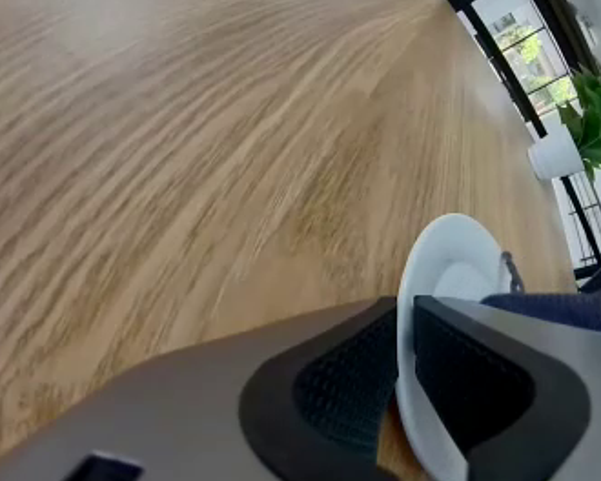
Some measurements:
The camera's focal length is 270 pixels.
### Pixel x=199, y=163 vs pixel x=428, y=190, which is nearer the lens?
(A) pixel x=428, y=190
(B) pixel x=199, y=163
B

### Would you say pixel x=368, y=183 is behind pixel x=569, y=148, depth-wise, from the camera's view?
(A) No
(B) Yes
A

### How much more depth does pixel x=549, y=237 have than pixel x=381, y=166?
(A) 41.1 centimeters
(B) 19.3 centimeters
B

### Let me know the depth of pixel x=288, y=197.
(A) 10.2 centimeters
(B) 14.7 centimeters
A

